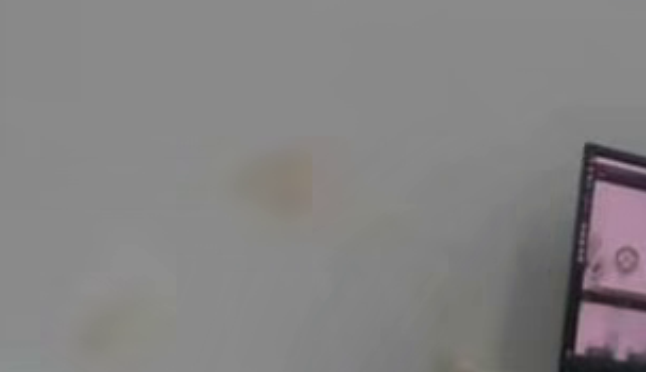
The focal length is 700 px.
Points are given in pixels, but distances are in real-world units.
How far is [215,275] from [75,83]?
0.23 metres

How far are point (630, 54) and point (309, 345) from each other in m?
0.52

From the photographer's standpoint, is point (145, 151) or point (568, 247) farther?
point (568, 247)

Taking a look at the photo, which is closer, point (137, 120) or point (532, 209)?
point (137, 120)

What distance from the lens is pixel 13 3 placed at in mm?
686

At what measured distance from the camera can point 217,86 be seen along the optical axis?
0.73m

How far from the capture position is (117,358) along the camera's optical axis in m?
0.69

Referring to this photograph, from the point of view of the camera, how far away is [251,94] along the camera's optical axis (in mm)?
743

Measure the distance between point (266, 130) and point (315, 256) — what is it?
14.2 cm

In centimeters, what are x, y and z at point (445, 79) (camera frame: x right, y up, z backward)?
(13.6, 11.6, -80.2)

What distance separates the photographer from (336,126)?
0.77 metres

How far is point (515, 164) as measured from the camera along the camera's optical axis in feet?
2.70

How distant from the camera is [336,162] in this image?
0.77 m

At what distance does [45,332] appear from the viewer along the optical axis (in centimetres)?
67.9

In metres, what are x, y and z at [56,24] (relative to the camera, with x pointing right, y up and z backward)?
(-0.258, 0.154, -0.695)

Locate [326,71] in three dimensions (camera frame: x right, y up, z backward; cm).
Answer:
(0.3, 12.0, -76.5)

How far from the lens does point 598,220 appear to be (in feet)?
2.50

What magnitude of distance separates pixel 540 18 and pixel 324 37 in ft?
0.86

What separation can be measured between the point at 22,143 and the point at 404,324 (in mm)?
441

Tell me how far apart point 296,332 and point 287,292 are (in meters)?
0.04

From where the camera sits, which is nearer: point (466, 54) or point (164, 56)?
point (164, 56)
